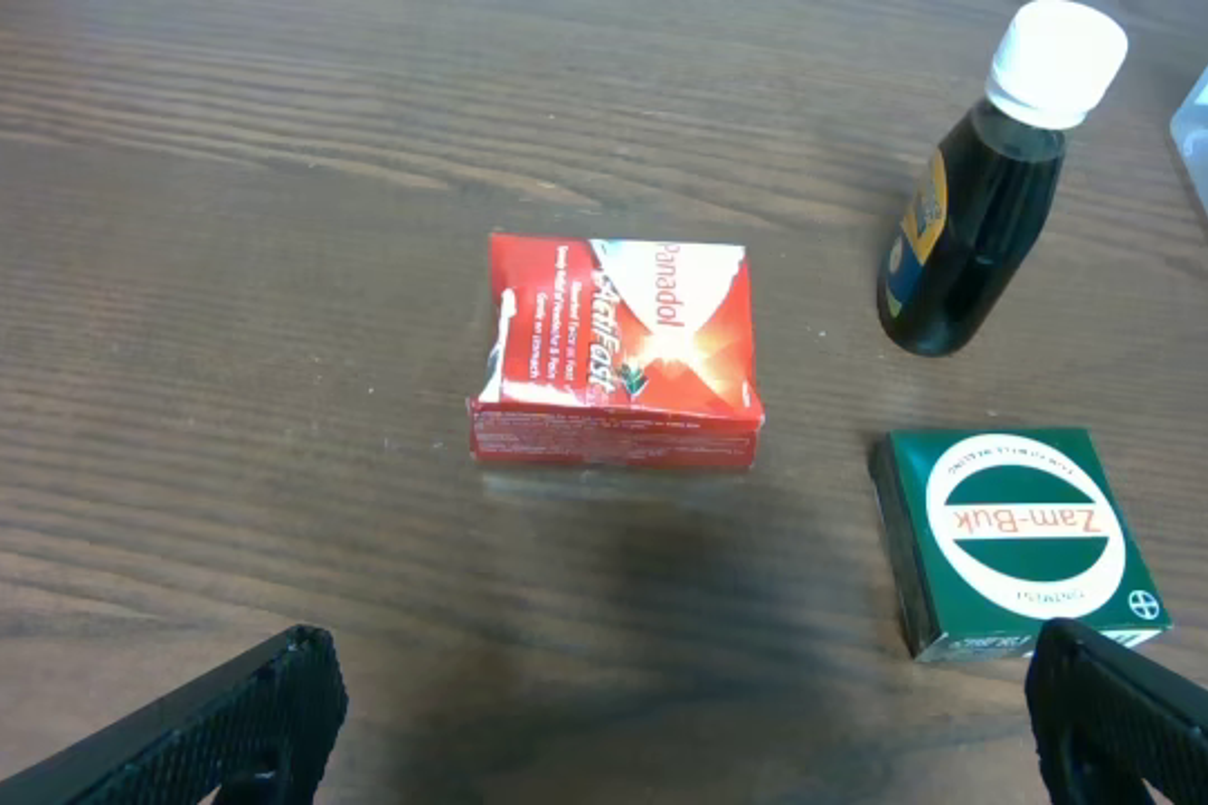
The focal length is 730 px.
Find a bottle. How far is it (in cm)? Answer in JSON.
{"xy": [971, 222], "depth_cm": 22.1}
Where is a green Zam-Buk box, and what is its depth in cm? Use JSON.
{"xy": [1012, 548], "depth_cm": 19.7}
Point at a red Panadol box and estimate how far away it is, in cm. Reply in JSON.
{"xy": [620, 387], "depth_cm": 20.9}
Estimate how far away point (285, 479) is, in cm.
21.8
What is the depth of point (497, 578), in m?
0.207
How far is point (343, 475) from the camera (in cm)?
22.1
